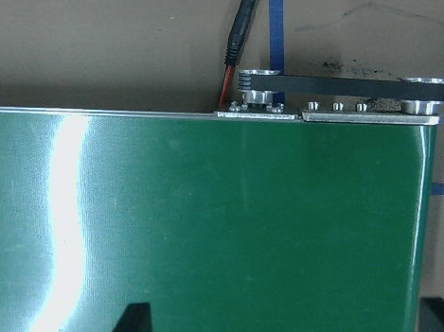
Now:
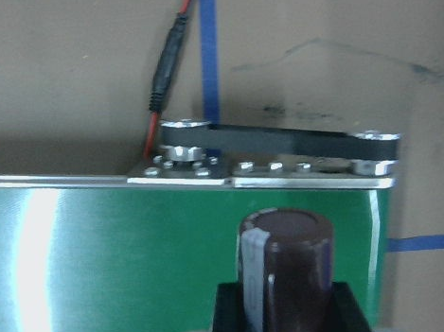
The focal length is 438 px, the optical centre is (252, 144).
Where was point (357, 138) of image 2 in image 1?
[409, 82]
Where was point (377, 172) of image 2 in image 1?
[426, 111]
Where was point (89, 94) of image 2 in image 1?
[174, 50]
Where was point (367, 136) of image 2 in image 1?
[418, 80]
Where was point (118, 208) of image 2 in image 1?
[207, 136]
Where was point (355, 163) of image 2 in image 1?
[407, 103]
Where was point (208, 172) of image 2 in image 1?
[280, 110]
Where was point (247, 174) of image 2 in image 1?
[314, 111]
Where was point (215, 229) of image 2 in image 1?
[285, 156]
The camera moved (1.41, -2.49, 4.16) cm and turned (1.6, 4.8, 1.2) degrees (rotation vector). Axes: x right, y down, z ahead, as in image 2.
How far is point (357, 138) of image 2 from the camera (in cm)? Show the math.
In image 1: (409, 82)
Lens distortion: small
With the camera's turn undone = (409, 82) rotated by (-1.6, -4.8, -1.2) degrees = (367, 93)
Disparity in y = 93 - 138 = -45 px
Pixels from centre = 93 - 144 = -51 px
Depth = (focal length × move down - pixels from centre × move ahead) / disparity = (438 × (-2.49) - (-51) × 4.16) / (-45) = (-1090.62 - (-212.16)) / (-45) = -878.46 / (-45) = 19.5 cm
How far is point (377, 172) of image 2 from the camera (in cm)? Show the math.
In image 1: (426, 111)
Lens distortion: small
With the camera's turn undone = (426, 111) rotated by (-1.6, -4.8, -1.2) degrees = (384, 121)
Disparity in y = 121 - 172 = -51 px
Pixels from centre = 121 - 144 = -23 px
Depth = (focal length × move down - pixels from centre × move ahead) / disparity = (438 × (-2.49) - (-23) × 4.16) / (-51) = (-1090.62 - (-95.68)) / (-51) = -994.94 / (-51) = 19.5 cm
